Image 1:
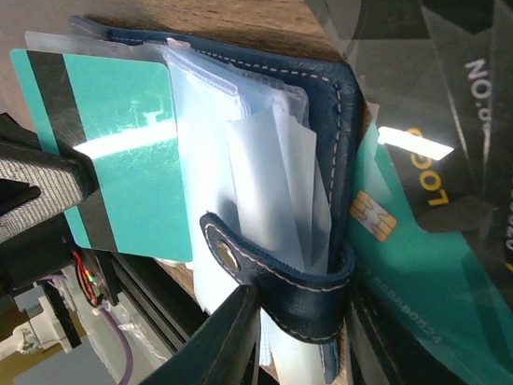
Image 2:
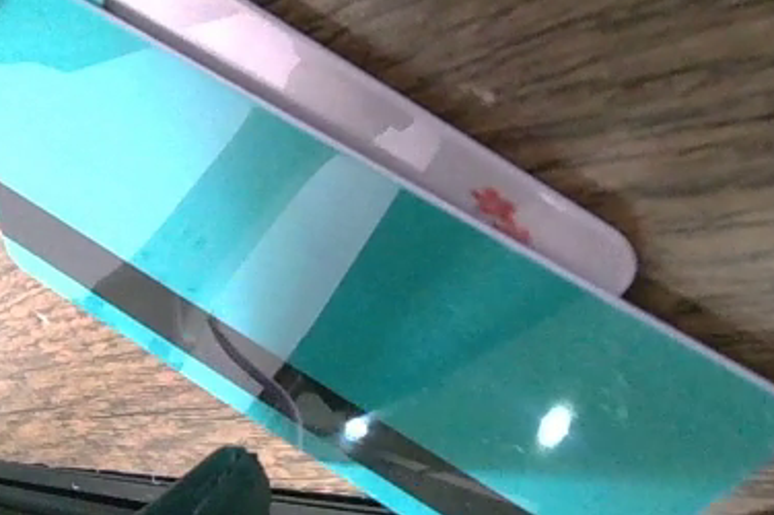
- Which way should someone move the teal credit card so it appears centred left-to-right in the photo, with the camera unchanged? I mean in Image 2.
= left
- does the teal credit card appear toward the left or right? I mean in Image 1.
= left
